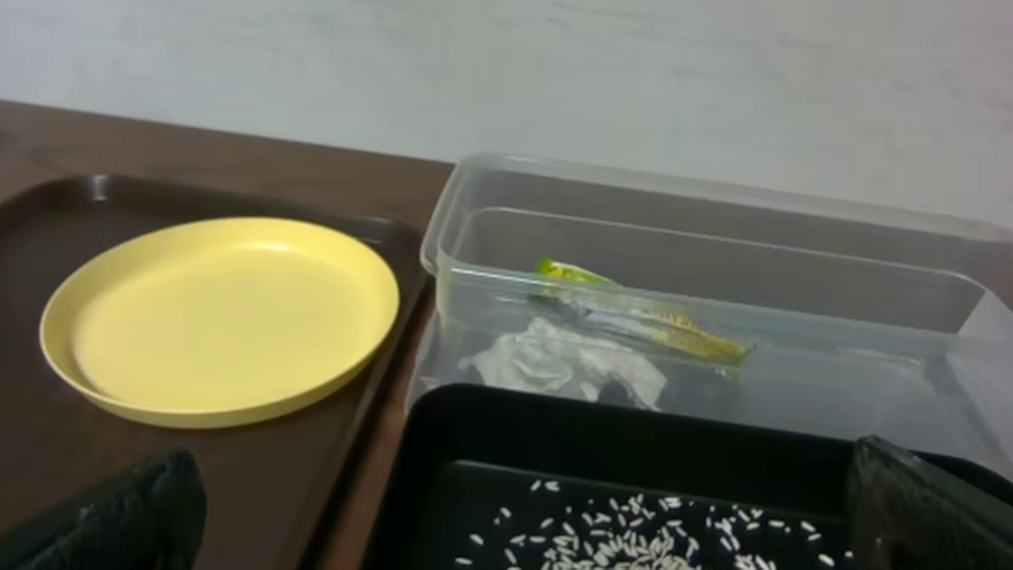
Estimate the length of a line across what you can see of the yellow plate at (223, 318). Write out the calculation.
Real size ≈ 18.0 cm
Edge pixels: (43, 323), (392, 323)
Size in pixels = 392 - 43 = 349 px
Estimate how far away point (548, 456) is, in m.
0.31
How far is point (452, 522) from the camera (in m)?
0.28
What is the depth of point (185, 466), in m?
0.09
